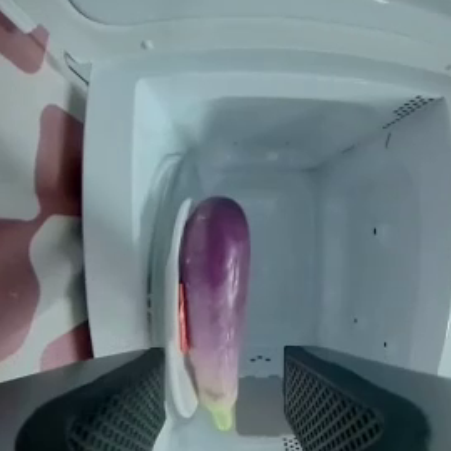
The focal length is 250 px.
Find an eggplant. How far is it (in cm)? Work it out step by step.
Location: (214, 253)
Endpoints: (185, 311), (245, 315)
Size in the image = √((245 − 185)² + (315 − 311)²) = 60 px
Physical size ≈ 3.9 cm
Depth = focal length × physical size ÷ size in the image = 250 × 3.9 ÷ 60 = 16.2 cm
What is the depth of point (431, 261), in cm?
13.8
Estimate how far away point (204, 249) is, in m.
0.150
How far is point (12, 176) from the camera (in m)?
0.096
